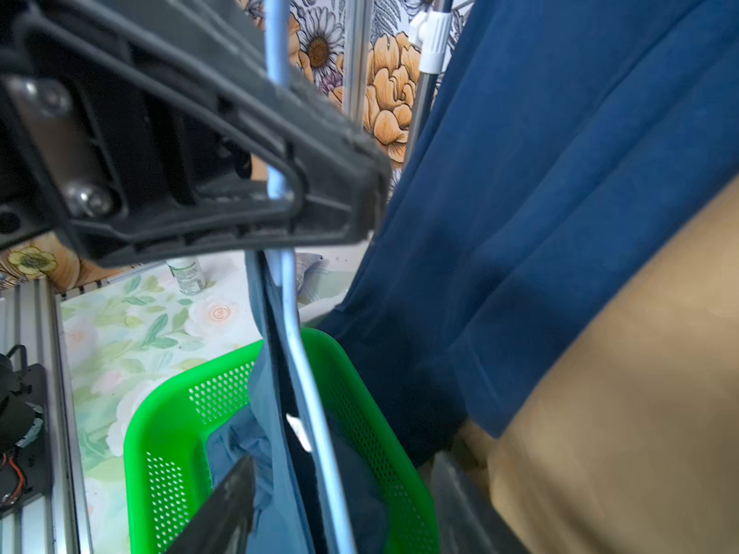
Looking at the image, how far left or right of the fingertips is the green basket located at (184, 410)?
Roughly 0.204 meters to the left for the green basket located at (184, 410).
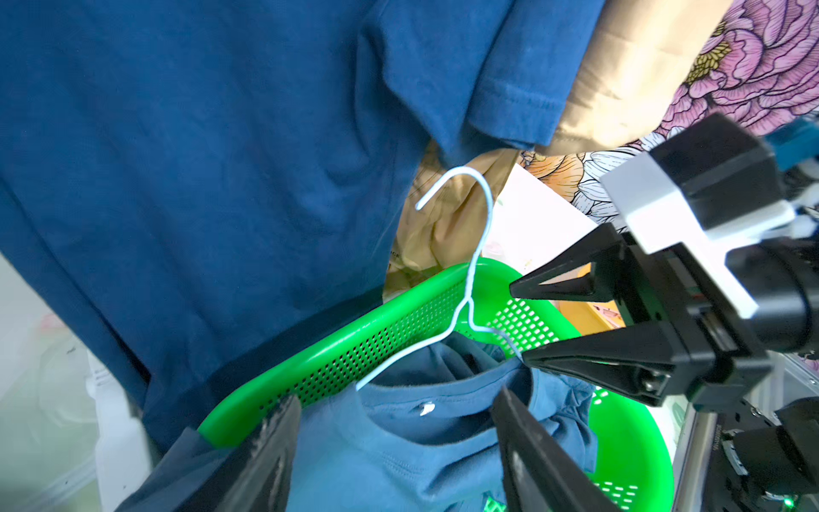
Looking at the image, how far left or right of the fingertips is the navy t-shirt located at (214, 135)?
Roughly 0.130 meters to the left for the navy t-shirt located at (214, 135).
